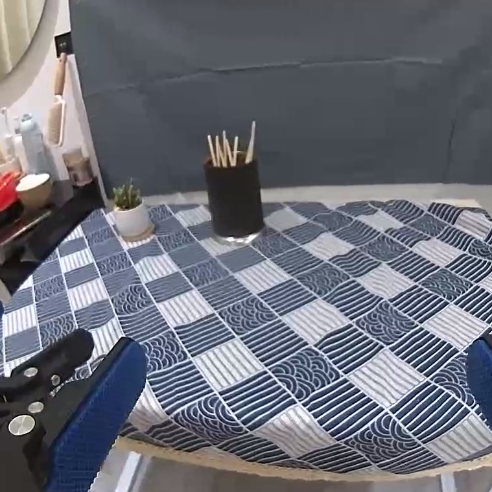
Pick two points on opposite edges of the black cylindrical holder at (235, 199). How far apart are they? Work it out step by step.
Actual span ~ 10.3 cm
Opposite edges: (208, 199), (260, 192)
Span in pixels = sqrt((260 - 208)**2 + (199 - 192)**2) = 52 px
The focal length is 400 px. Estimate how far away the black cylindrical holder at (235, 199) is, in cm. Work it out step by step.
Distance = focal length * actual span / span in pixels = 400 * 10.3 / 52 = 79.2 cm
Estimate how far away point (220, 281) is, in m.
0.684
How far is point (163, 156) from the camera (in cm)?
98.4
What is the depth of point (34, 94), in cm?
89.9
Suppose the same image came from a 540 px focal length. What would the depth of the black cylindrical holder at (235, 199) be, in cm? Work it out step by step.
Distance = focal length * actual span / span in pixels = 540 * 10.3 / 52 = 107.0 cm
